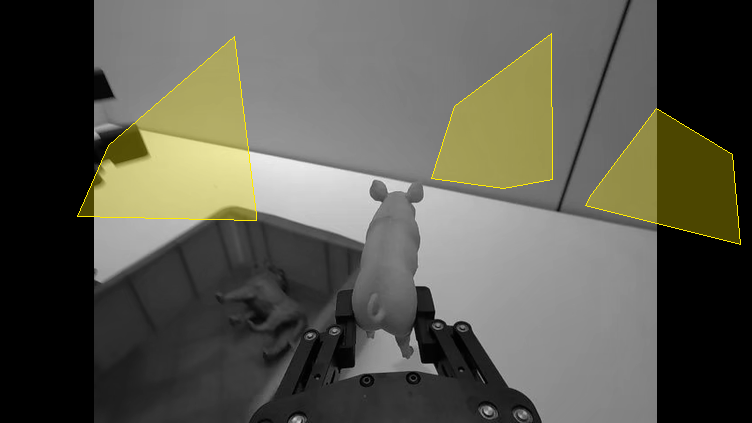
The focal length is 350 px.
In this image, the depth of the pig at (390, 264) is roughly 15.0 centimeters.
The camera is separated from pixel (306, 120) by 59.3 centimeters.
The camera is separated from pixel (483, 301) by 35.1 centimeters.
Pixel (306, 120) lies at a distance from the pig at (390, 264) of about 49.3 centimeters.
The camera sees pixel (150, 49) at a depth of 63.6 centimeters.
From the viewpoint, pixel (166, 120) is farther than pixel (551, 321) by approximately 38.7 centimeters.
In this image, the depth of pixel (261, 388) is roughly 26.8 centimeters.
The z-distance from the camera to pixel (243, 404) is 25.8 centimeters.
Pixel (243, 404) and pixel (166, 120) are 66.1 centimeters apart.
